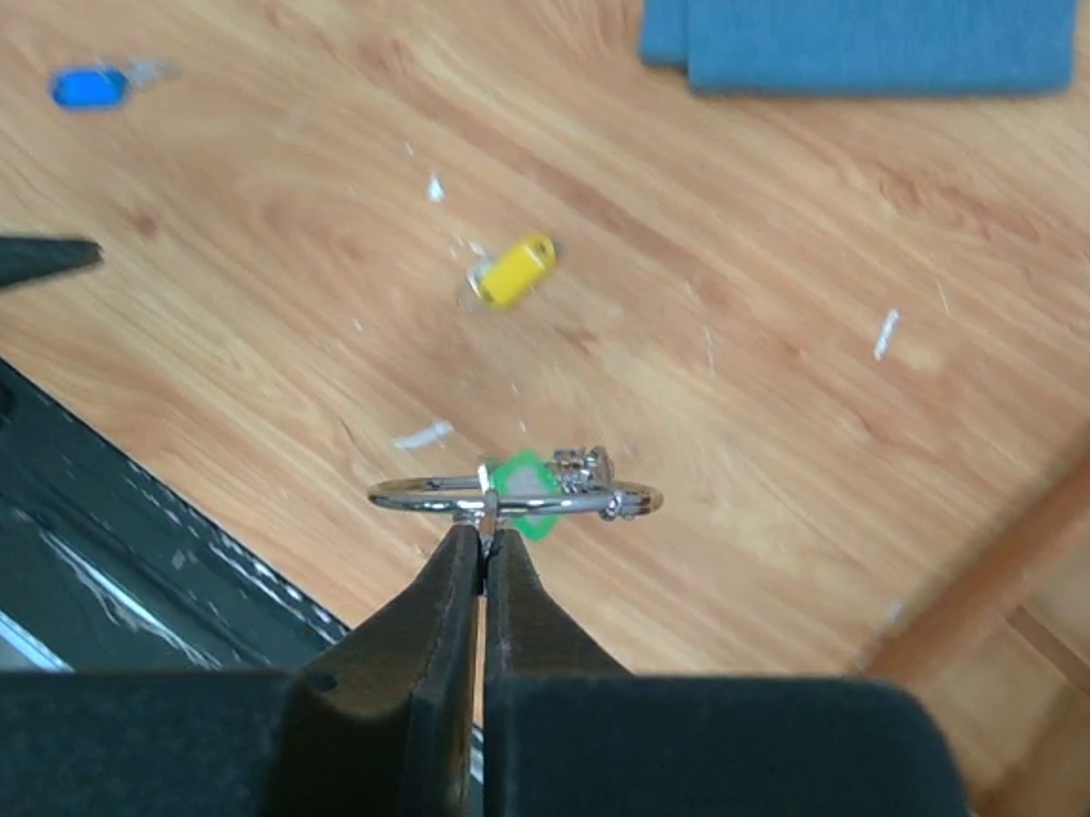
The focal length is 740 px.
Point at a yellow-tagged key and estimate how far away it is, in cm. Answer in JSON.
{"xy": [499, 279], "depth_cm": 39.7}
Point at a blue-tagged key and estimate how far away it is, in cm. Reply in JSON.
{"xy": [99, 86], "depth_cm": 43.0}
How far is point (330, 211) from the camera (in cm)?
41.7
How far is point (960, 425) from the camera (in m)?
0.376
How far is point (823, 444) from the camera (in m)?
0.383
